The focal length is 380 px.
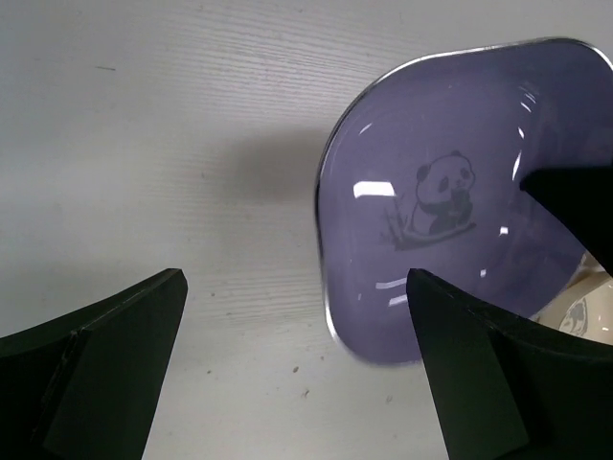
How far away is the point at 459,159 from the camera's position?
186mm

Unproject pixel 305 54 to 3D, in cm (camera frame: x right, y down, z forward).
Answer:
(-0.3, -12.4, 25.4)

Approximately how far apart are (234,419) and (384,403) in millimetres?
144

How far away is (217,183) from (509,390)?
0.217 m

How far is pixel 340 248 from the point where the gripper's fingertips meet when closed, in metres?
0.044

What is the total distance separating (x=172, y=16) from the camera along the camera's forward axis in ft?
0.728

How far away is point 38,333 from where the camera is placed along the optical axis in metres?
0.084

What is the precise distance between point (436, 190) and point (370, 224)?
39 mm

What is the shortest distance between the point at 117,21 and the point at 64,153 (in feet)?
0.270

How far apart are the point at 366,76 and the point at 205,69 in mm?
115

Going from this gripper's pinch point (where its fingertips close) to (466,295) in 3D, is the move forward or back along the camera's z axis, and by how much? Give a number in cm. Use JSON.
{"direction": "back", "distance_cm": 4.0}

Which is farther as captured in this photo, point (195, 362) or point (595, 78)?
point (195, 362)

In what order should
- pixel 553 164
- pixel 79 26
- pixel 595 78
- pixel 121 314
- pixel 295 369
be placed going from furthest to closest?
pixel 295 369
pixel 79 26
pixel 553 164
pixel 595 78
pixel 121 314

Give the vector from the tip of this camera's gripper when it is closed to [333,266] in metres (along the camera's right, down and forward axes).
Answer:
(0.018, -0.001, 0.038)

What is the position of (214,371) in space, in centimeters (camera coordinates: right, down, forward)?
(-7.3, 10.4, 28.6)

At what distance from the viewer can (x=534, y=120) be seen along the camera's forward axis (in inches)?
7.04

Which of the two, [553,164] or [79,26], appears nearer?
[553,164]

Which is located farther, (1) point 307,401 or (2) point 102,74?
(1) point 307,401

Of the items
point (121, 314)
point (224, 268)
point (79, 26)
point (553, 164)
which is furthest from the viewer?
point (224, 268)

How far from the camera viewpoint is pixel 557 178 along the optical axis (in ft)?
0.599

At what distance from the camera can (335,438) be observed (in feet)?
1.131

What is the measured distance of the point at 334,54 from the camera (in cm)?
26.1

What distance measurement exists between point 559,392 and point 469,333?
0.034m

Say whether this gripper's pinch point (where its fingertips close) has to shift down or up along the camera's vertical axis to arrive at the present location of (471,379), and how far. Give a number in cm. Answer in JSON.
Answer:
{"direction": "down", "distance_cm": 2.0}

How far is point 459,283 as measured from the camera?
20.9cm

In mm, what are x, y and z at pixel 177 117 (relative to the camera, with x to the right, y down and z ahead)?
(-83, -75, 236)

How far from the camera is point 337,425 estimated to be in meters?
0.342
